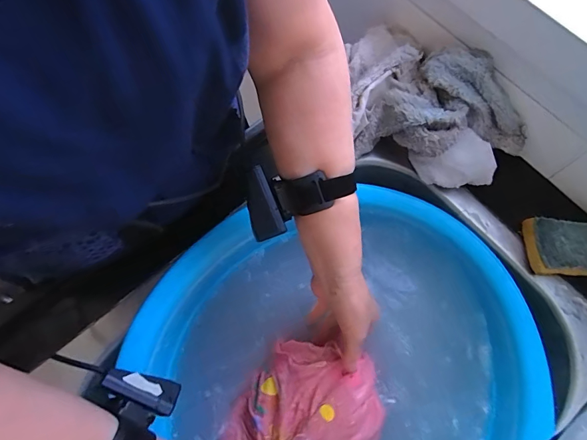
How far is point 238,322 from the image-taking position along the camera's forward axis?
1.641ft

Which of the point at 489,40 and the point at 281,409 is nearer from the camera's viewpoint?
the point at 489,40

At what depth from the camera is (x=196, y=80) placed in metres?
0.232

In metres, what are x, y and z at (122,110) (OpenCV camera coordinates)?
(-0.089, -0.058, 0.210)

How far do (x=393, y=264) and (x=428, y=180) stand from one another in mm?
116

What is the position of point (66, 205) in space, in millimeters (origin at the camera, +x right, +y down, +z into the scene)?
(-126, -9, 228)

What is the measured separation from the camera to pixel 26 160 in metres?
0.195

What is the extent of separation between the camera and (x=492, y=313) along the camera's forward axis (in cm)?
45.4

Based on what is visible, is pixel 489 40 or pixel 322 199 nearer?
pixel 322 199

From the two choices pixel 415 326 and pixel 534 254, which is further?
pixel 415 326

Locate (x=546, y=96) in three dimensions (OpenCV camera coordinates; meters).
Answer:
(0.276, -0.135, 0.398)

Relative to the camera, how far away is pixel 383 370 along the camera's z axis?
0.465 m

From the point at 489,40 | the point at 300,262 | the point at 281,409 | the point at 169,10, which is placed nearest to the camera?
the point at 169,10

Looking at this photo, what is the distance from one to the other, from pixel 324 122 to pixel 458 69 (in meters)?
0.203

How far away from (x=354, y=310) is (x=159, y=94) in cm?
26.9

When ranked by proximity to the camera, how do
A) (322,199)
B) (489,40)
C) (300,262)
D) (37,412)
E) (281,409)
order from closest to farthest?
(37,412) < (322,199) < (489,40) < (281,409) < (300,262)

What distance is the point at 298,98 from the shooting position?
1.083 feet

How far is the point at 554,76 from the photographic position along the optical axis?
1.220 ft

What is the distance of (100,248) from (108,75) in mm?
210

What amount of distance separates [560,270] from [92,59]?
0.475m

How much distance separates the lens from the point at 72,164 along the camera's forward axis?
21.3cm

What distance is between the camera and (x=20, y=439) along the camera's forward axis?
26.1 cm

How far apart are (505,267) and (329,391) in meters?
0.255
